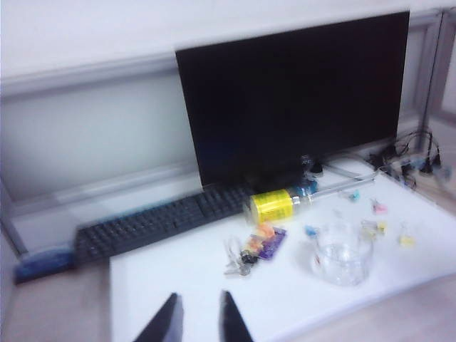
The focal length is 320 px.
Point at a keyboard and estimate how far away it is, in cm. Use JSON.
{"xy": [105, 239], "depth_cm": 73.7}
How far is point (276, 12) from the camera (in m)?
0.77
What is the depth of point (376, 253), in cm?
64.8
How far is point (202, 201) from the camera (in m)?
0.82
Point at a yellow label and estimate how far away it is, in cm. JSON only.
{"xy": [274, 204], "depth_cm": 73.4}
